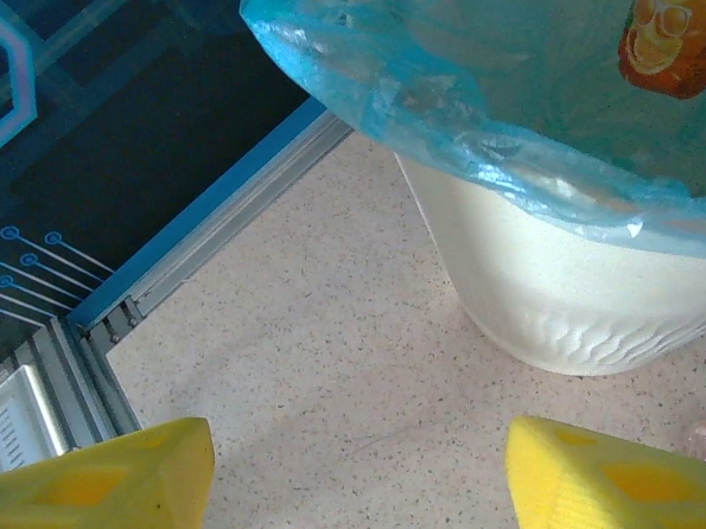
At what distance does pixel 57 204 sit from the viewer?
0.51 metres

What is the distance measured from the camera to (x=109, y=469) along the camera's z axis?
0.07 m

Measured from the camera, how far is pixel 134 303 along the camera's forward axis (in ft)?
1.96

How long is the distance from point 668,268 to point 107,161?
542mm

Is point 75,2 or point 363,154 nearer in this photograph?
point 75,2

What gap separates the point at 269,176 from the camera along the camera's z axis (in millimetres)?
616

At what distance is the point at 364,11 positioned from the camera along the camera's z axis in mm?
197

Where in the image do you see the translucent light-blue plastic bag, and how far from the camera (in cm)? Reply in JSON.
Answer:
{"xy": [443, 84], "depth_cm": 15.6}

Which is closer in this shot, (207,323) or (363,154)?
(207,323)

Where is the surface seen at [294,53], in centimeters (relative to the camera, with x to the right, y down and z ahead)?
(-2.1, -7.7, 16.9)

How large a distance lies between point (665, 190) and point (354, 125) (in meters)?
0.10

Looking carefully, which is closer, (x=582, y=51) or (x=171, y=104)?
(x=582, y=51)

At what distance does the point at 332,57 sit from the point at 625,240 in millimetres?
113

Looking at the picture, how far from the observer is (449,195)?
19.2cm

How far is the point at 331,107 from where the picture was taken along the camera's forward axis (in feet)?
0.56

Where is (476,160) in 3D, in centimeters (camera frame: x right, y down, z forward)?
(3.9, -3.3, 14.7)

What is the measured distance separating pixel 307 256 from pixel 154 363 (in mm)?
213

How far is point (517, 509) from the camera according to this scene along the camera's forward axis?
0.09 metres
